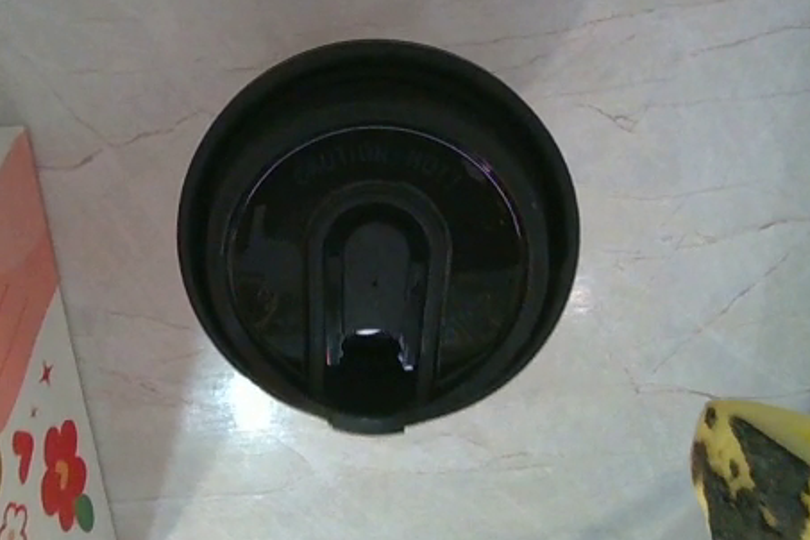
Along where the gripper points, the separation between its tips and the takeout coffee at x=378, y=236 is 2.1 inches.
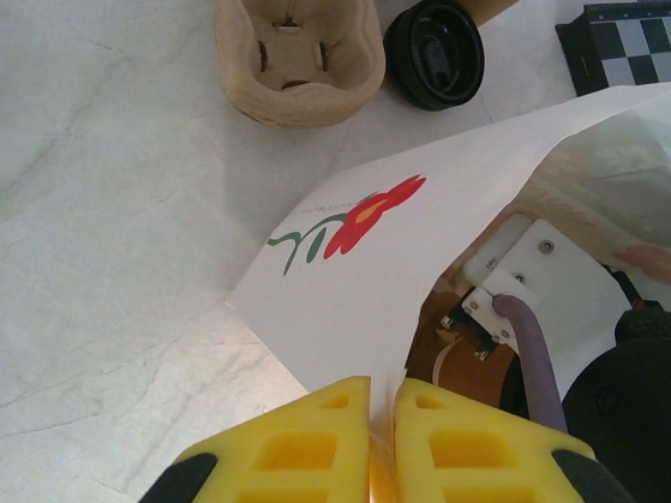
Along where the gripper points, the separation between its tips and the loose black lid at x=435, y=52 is 14.4 inches.
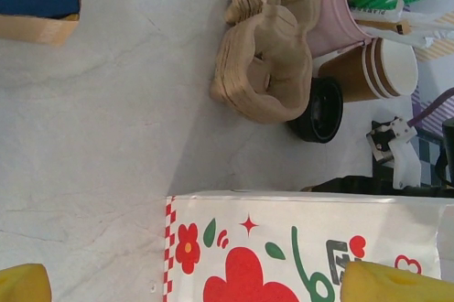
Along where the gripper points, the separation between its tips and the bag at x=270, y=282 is 4.4 inches.
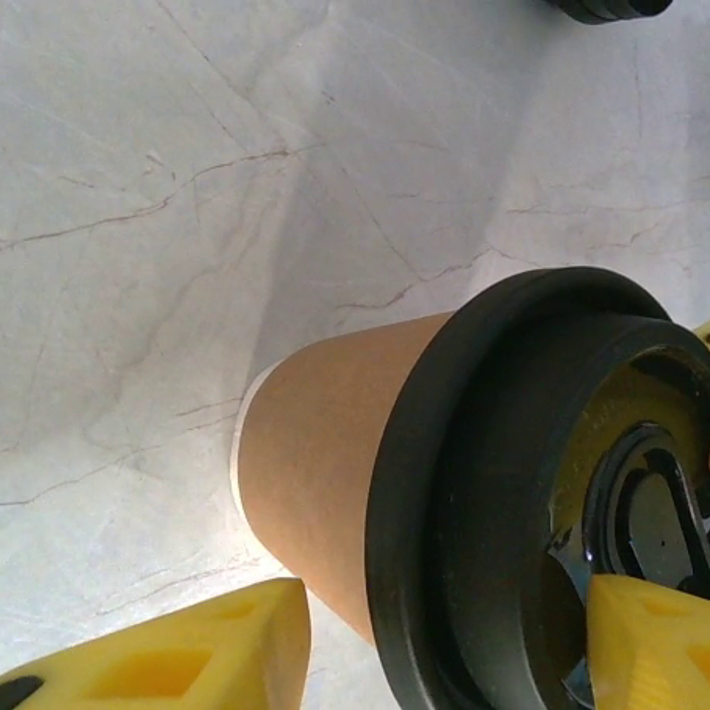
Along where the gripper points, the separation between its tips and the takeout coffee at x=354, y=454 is 0.9 inches.
